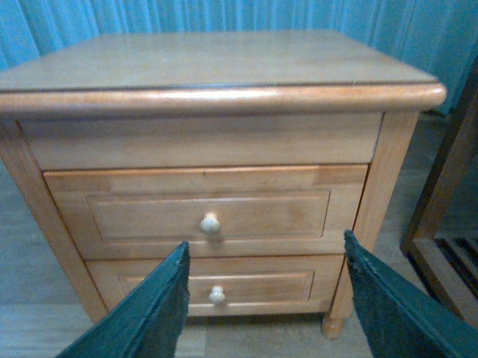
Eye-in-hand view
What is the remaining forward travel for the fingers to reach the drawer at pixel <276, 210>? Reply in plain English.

Still 22.6 cm.

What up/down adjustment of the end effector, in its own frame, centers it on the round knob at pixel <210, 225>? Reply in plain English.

Go 15.7 cm down.

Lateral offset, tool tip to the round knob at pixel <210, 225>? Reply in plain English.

Looks like 4.4 cm left.

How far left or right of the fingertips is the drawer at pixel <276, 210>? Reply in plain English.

Best guess: 3.8 cm right.

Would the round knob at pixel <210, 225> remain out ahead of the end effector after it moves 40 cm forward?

no

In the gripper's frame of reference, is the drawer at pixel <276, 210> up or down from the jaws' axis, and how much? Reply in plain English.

Move 14.5 cm down.

